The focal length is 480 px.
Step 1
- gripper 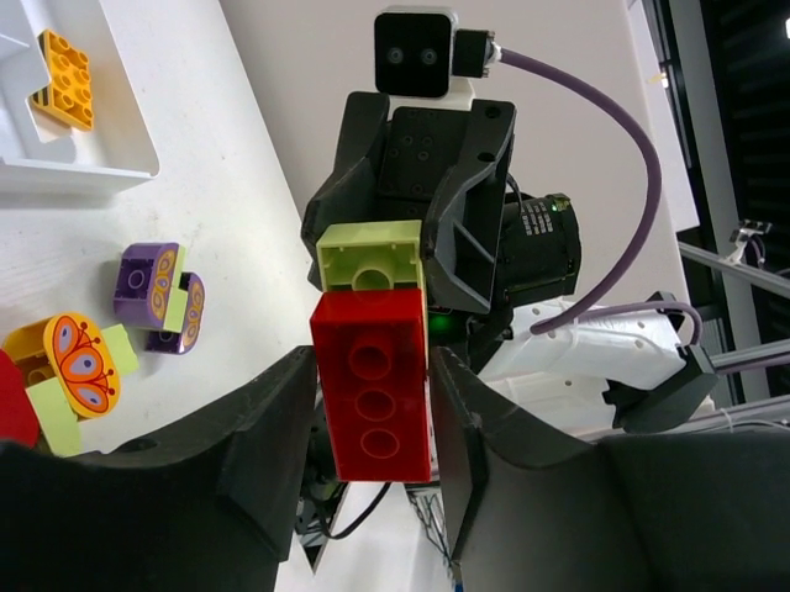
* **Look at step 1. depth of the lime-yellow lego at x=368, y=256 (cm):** 14.9
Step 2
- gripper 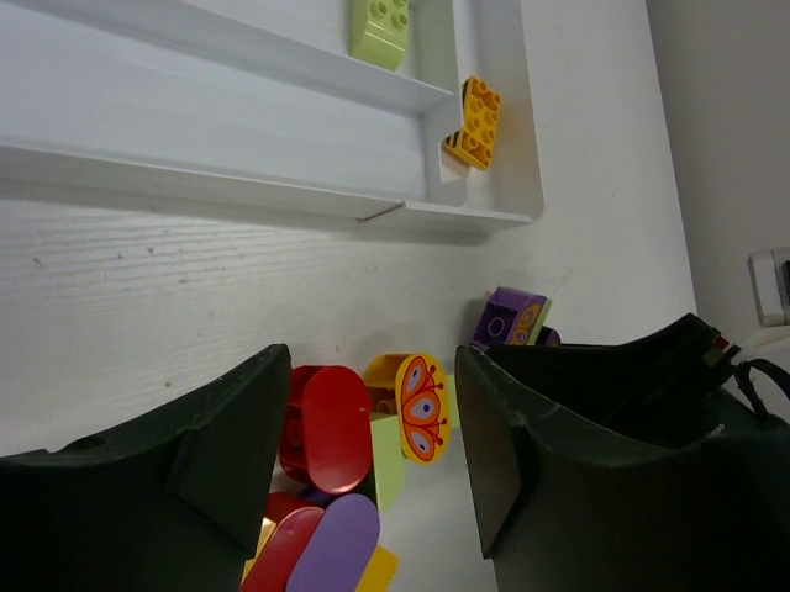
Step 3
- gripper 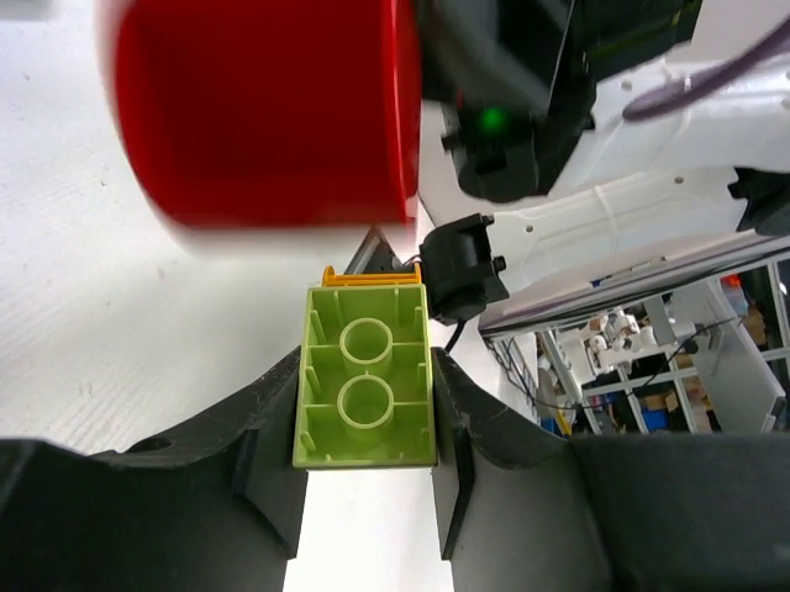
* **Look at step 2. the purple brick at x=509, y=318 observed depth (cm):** 31.3
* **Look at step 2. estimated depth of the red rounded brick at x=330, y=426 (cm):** 23.7
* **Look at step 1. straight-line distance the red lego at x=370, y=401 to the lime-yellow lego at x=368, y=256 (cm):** 4.4
